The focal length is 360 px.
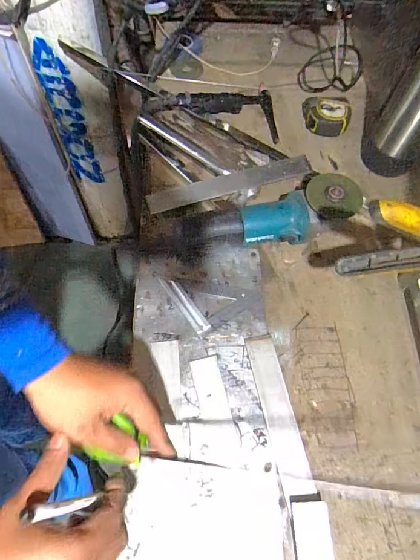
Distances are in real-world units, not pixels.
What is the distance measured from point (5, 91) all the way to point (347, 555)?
3.887 ft

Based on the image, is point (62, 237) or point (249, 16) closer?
point (249, 16)

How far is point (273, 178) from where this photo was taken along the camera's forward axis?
2.056 feet

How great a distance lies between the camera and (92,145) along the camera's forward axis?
1.05 metres

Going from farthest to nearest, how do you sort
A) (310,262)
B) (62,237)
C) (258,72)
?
(62,237) → (258,72) → (310,262)

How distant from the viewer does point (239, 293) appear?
0.56 m

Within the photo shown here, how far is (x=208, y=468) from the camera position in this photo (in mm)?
453

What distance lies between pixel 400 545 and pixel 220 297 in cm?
37.3

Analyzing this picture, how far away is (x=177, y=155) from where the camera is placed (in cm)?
68.4

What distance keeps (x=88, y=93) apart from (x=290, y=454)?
91.1cm

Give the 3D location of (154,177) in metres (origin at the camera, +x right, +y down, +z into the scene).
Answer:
(-0.104, -0.194, 0.684)

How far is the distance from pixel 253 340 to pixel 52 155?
3.058ft

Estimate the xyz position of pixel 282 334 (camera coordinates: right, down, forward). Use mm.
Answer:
(107, 79, 531)

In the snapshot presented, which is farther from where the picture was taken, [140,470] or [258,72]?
[258,72]

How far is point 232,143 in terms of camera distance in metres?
0.69

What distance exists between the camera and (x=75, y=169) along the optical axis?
3.772 feet

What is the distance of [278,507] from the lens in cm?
43.6

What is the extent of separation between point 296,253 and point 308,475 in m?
0.32

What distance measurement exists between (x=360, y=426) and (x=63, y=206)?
1199 millimetres

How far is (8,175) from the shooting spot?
1.22m

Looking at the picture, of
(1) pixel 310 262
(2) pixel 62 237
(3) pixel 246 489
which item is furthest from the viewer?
(2) pixel 62 237

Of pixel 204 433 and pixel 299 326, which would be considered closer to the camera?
pixel 204 433

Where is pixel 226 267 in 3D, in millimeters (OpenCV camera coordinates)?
(26, -20, 576)
